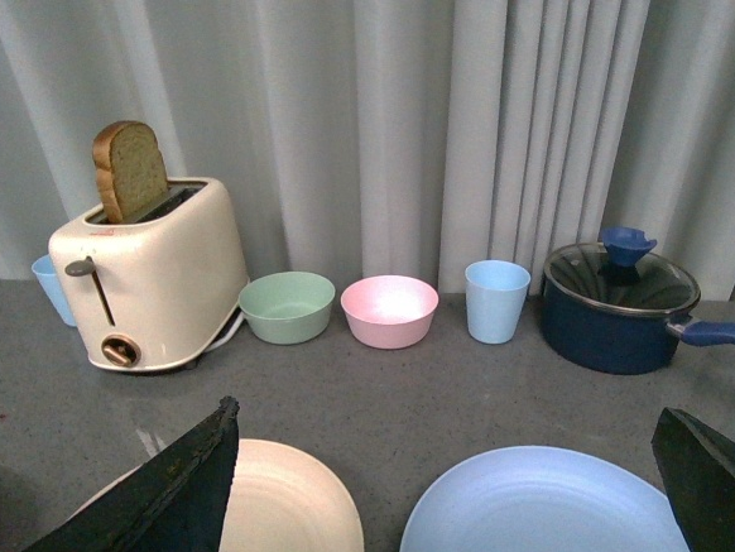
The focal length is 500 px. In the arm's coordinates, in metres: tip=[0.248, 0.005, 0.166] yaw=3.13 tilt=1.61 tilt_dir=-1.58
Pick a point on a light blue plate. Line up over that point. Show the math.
Light blue plate: at (553, 532)
Spot straight below the gripper: below the image
Error right in the image ≈ 0.100 m
Error up in the image ≈ 0.179 m
Image right, in the arm's axes = (cos(yaw), sin(yaw)) = (cos(3.13), sin(3.13)) = (-1.000, 0.012)
Image up, in the arm's axes = (-sin(yaw), cos(yaw)) = (-0.012, -1.000)
Move = error right × image right + error up × image up = 0.100 × (-1.000, 0.012) + 0.179 × (-0.012, -1.000) = (-0.102, -0.178) m
New position = tip + move = (0.248, 0.005) + (-0.102, -0.178) = (0.146, -0.173) m
Distance to move = √((-0.102)² + (-0.178)²) = 0.205 m
Lined up before moving (within 0.02 m)? 0.205 ≥ 0.02, so no
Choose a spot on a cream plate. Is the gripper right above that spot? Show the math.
Cream plate: at (288, 532)
Spot straight below the gripper: below the image
Error right in the image ≈ -0.101 m
Error up in the image ≈ 0.175 m
Image right, in the arm's axes = (cos(yaw), sin(yaw)) = (cos(3.13), sin(3.13)) = (-1.000, 0.012)
Image up, in the arm's axes = (-sin(yaw), cos(yaw)) = (-0.012, -1.000)
Move = error right × image right + error up × image up = -0.101 × (-1.000, 0.012) + 0.175 × (-0.012, -1.000) = (0.099, -0.176) m
New position = tip + move = (0.248, 0.005) + (0.099, -0.176) = (0.347, -0.171) m
Distance to move = √(0.099² + (-0.176)²) = 0.202 m
Lined up (within 0.02 m)? 0.202 ≥ 0.02, so no
